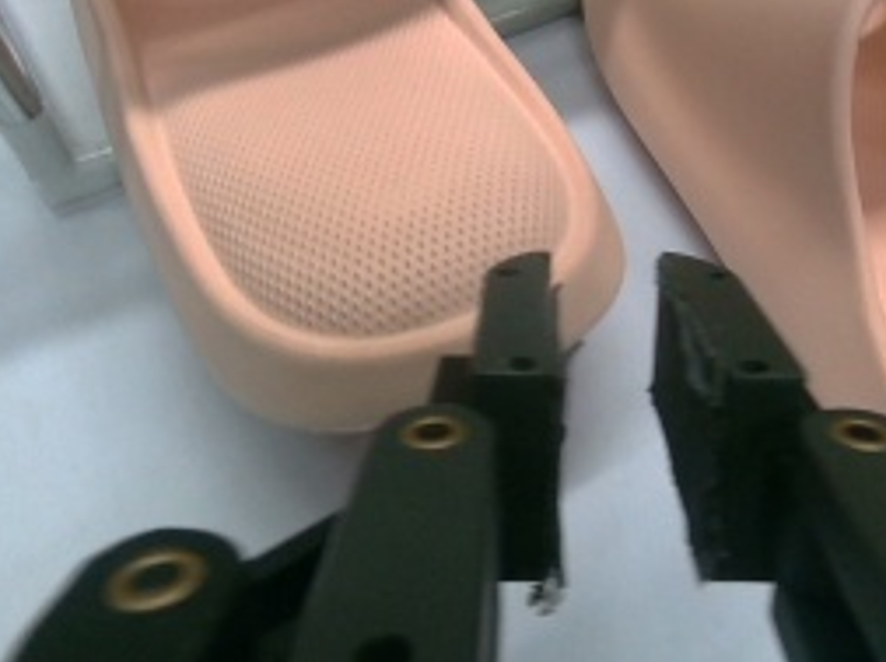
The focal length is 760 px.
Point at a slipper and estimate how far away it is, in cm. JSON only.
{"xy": [351, 162], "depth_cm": 15.6}
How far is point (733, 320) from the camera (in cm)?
9.5
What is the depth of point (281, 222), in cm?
14.3
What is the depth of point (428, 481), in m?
0.069
